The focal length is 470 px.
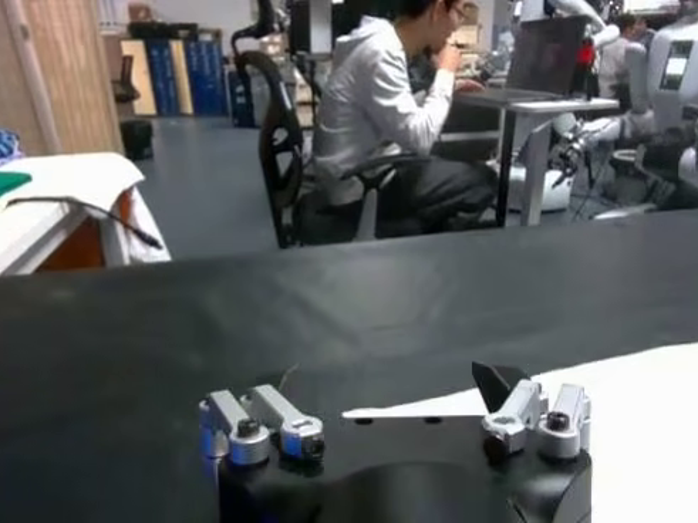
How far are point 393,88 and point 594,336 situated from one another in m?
1.16

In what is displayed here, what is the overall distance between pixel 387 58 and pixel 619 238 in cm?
104.0

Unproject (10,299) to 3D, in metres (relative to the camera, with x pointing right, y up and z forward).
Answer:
(-0.290, -0.032, 0.411)

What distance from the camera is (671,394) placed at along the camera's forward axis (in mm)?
272

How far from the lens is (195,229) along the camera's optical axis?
274.8cm

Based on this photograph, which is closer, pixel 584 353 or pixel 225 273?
pixel 584 353

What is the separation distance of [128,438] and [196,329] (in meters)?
0.11

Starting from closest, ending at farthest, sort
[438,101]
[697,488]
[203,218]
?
[697,488] → [438,101] → [203,218]

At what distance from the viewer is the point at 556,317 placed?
354mm

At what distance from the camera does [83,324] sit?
0.37 metres

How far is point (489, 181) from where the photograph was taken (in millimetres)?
1606

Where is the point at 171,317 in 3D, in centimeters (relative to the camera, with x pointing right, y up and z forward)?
(-14.1, -4.5, 37.9)

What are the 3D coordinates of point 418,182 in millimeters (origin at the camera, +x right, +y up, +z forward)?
(232, 261, 1542)

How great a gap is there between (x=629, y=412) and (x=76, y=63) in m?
2.22

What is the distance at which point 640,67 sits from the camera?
1.75 metres

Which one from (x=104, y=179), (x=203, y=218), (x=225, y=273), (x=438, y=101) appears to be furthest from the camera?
(x=203, y=218)

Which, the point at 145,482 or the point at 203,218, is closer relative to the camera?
the point at 145,482

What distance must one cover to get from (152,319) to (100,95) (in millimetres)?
2020

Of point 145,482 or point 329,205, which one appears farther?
point 329,205

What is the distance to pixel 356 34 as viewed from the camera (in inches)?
54.68

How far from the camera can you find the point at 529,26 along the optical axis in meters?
1.67

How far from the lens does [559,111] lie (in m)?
1.35

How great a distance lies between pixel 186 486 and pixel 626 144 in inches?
85.23
